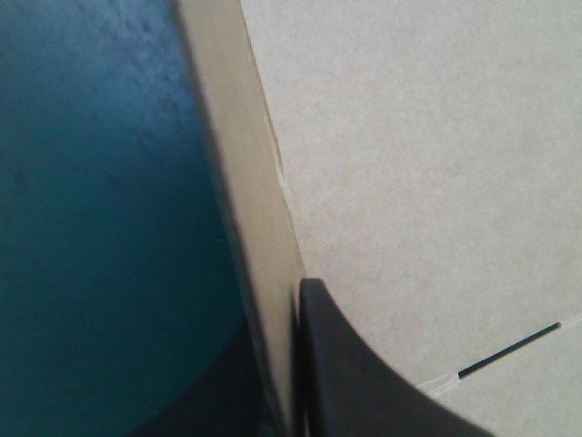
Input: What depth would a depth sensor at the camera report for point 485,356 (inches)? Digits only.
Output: 9
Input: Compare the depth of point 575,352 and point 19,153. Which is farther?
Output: point 575,352
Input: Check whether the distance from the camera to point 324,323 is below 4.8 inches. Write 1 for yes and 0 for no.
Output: 1
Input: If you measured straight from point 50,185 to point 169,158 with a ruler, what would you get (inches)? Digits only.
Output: 2
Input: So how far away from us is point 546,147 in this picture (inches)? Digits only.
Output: 8
